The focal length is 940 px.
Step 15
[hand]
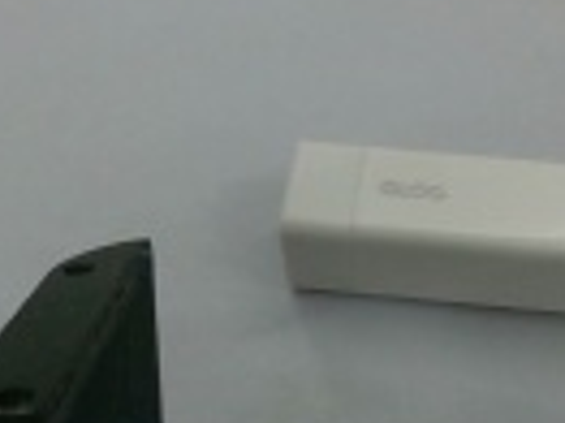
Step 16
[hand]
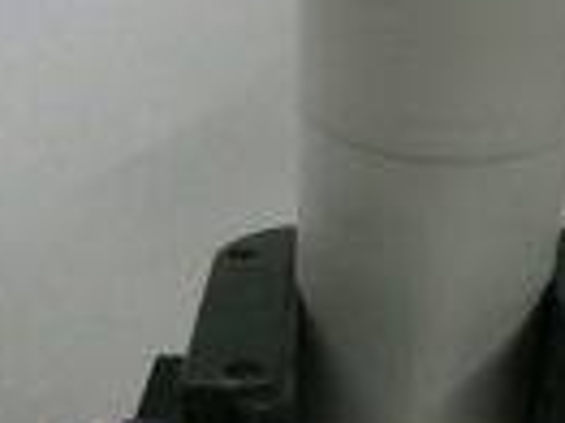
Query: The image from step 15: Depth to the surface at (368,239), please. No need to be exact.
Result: 151 mm.
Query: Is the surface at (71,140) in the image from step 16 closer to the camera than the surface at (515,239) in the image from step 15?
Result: No.
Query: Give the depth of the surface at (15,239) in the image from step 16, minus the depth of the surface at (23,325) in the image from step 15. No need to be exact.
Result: 93 mm.
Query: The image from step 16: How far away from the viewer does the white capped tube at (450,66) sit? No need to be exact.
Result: 66 mm.
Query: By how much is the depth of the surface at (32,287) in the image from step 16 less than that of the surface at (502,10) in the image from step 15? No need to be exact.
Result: 36 mm.
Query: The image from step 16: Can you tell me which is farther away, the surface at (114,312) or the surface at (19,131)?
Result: The surface at (19,131).
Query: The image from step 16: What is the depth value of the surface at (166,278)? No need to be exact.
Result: 173 mm.
